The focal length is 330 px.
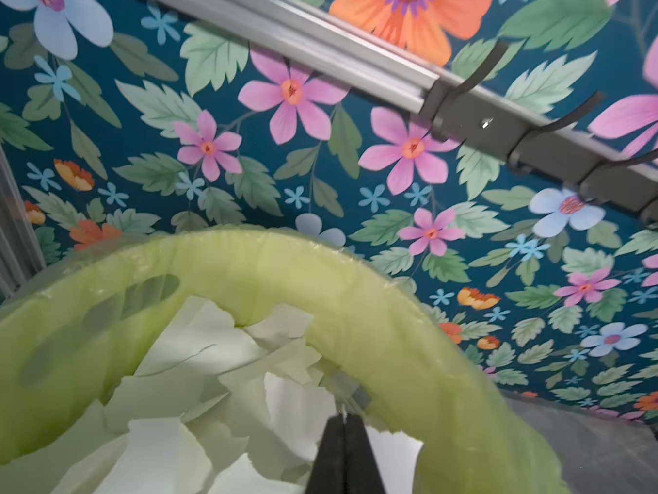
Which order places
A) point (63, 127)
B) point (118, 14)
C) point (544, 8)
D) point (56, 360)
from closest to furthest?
point (56, 360)
point (544, 8)
point (118, 14)
point (63, 127)

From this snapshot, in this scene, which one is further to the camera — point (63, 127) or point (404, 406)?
point (63, 127)

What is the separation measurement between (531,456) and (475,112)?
217mm

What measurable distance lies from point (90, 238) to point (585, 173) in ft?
1.811

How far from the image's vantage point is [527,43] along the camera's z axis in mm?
243

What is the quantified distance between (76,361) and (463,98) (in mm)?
297

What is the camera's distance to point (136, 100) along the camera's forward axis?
310 mm

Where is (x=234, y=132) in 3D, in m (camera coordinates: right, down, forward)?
(-0.089, -0.103, 0.320)

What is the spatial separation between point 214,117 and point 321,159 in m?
0.105

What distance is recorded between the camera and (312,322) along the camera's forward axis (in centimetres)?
28.1

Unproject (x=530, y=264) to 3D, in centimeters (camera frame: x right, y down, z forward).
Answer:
(26.2, 2.2, 40.4)

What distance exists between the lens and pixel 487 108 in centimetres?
24.4

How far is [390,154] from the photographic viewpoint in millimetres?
320

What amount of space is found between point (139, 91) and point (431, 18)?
25.6 centimetres

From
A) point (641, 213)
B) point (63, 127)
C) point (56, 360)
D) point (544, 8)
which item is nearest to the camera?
point (56, 360)

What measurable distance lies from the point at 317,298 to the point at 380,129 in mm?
159

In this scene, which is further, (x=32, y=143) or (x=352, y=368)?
(x=32, y=143)

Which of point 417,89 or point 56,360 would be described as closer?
point 56,360

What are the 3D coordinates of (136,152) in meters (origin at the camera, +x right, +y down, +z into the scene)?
(-0.195, -0.090, 0.345)

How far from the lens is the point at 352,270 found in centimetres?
24.0

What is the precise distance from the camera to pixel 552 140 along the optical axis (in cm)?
25.4

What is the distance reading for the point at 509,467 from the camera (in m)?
0.158

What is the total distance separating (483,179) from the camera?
1.079 ft
